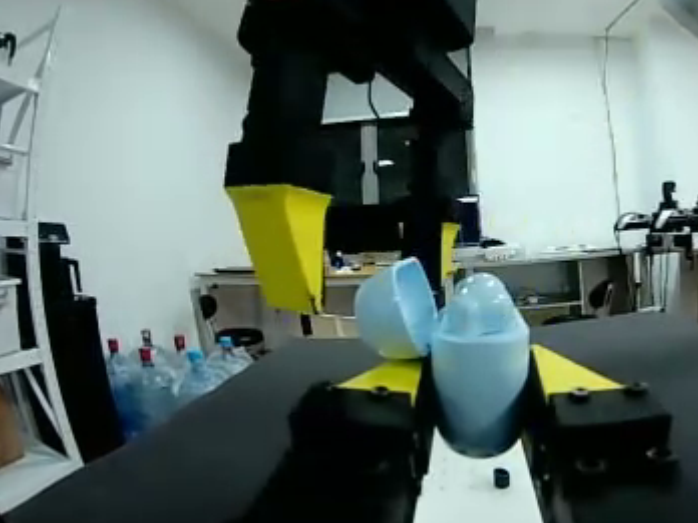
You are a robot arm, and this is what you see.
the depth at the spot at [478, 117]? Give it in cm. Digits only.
281.0
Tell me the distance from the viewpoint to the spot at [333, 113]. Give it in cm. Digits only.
313.5
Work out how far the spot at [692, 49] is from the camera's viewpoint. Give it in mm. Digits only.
2156
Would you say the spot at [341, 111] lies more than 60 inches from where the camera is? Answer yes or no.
Yes
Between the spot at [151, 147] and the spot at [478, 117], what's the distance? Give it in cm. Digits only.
225.0
